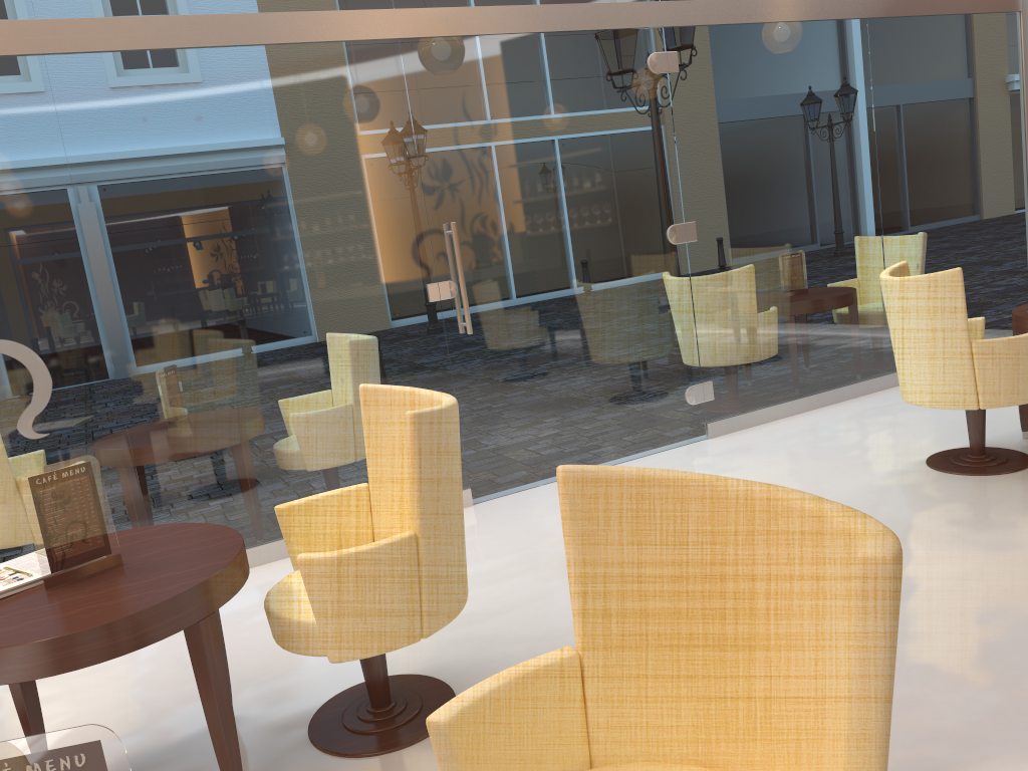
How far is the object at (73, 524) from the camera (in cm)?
248.5
